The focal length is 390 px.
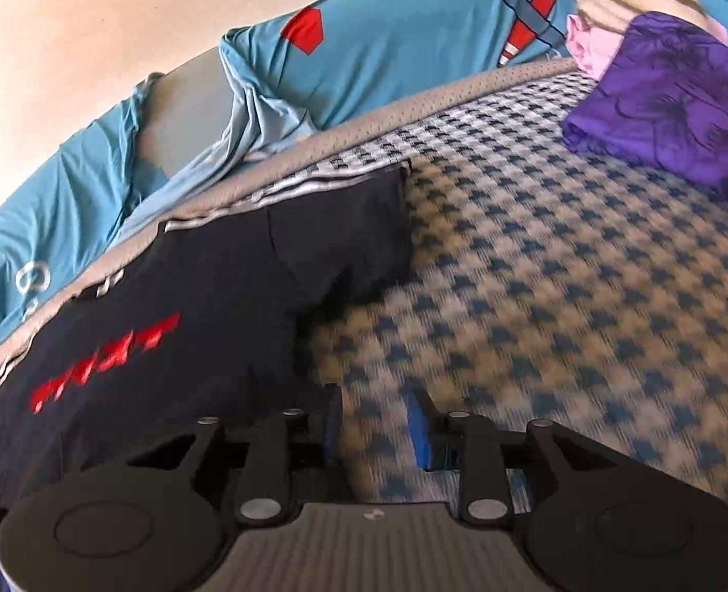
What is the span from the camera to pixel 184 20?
14.29 inches

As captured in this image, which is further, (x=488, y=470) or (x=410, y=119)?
(x=410, y=119)

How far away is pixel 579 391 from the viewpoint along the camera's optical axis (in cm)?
14.4

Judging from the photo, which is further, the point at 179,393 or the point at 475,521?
the point at 179,393

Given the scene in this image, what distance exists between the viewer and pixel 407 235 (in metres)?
0.228

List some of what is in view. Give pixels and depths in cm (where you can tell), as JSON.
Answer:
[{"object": "folded purple cloth", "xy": [681, 116]}, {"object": "woven houndstooth cover", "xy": [577, 282], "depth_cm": 18.3}]

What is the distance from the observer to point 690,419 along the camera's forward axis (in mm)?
112

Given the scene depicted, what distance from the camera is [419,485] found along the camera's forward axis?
14.4 cm

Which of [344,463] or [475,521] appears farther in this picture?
[344,463]

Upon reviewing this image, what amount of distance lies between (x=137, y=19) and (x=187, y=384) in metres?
0.467

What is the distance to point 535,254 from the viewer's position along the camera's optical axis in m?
0.207

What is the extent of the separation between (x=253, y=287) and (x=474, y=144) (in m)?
0.217

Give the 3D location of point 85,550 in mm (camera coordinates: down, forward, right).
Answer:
(37, 37, -42)

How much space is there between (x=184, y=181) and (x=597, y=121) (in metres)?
0.394

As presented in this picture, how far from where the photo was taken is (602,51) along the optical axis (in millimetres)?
316

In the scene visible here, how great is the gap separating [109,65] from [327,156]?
34.0 cm

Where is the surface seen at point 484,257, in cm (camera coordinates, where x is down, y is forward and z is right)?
(-2.3, 21.9, 7.0)

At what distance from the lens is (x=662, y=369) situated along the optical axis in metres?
0.133
